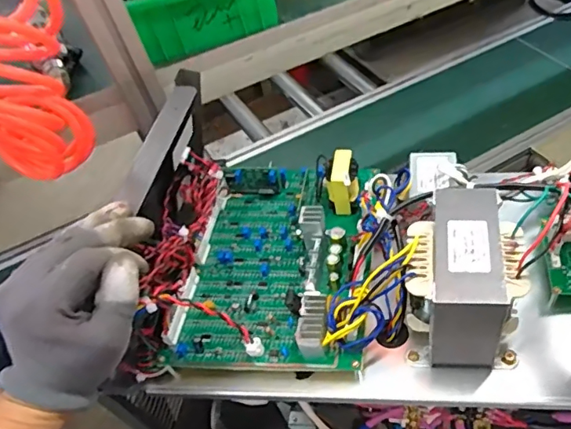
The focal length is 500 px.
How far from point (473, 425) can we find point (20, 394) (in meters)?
0.475

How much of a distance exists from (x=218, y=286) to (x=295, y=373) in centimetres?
11.7

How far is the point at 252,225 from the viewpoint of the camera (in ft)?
1.767

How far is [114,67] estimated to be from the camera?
0.589 m

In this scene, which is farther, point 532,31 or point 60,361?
point 532,31

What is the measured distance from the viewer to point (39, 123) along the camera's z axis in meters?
0.471

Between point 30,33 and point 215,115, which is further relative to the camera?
point 215,115

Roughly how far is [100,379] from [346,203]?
266mm

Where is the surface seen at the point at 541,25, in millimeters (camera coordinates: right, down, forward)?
(713, -525, 1327)

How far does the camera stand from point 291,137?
1192mm

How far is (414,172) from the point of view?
1.599ft

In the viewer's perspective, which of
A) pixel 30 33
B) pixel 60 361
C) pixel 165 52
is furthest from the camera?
pixel 165 52

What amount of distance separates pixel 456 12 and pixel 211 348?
131.0cm

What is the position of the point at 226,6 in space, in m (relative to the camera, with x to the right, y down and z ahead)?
(-0.061, -0.236, 0.623)

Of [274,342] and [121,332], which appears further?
[274,342]

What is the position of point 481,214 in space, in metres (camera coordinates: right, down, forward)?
(0.157, -0.001, 0.377)

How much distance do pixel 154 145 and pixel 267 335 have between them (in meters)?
0.190

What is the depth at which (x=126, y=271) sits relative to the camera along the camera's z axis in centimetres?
35.3

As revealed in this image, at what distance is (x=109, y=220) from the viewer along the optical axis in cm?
39.6

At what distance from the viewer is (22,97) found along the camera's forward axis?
19.40 inches

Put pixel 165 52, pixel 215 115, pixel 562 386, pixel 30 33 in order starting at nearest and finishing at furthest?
pixel 562 386 → pixel 30 33 → pixel 165 52 → pixel 215 115

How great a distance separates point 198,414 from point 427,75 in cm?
95.7

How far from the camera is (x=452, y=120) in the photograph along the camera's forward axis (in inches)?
44.24
